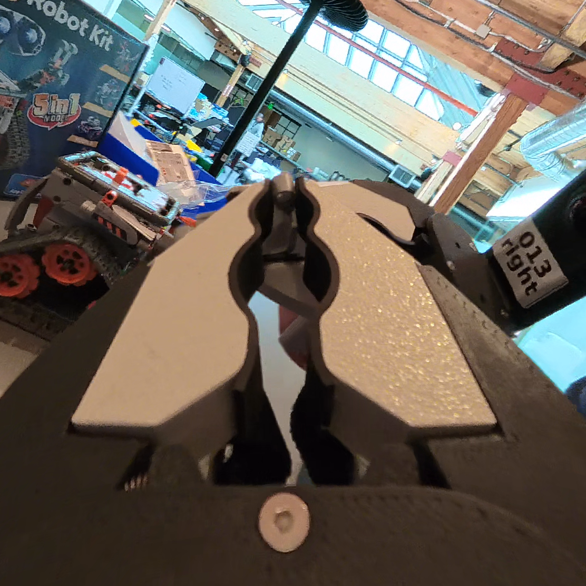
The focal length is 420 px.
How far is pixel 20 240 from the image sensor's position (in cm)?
30.2

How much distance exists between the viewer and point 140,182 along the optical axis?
375mm

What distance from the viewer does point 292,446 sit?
0.382 metres

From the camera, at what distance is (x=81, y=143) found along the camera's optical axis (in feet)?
1.585

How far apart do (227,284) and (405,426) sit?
0.143ft

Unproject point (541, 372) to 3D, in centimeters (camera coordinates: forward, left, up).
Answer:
(7.5, -4.1, -1.2)

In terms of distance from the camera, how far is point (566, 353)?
3680 millimetres

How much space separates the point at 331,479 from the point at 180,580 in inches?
7.80

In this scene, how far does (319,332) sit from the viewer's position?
0.263ft

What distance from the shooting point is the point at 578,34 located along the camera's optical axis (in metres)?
2.860

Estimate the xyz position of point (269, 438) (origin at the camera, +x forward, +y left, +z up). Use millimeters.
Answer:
(351, 19, -108)

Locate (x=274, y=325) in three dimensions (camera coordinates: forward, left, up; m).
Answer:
(0.604, 0.027, -0.038)

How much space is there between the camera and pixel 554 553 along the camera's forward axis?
5.3 centimetres

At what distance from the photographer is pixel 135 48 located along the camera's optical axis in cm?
45.9
